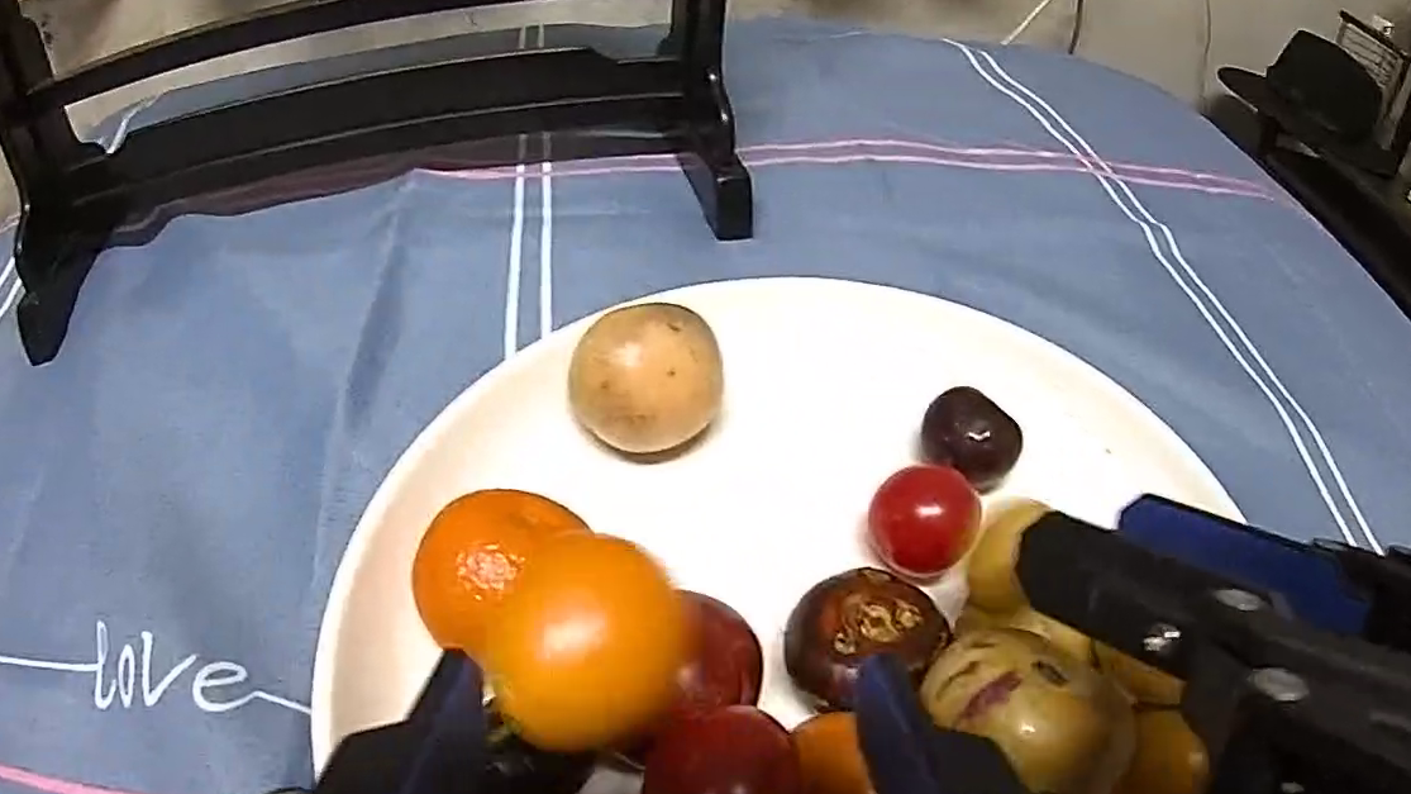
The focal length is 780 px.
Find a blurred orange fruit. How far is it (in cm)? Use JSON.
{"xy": [584, 638], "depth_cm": 12.8}
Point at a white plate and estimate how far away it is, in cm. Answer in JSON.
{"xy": [792, 318], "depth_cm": 24.6}
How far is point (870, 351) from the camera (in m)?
0.246
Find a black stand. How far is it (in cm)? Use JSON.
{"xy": [362, 77], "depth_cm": 31.4}
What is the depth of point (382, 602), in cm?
17.5
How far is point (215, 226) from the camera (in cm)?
32.7
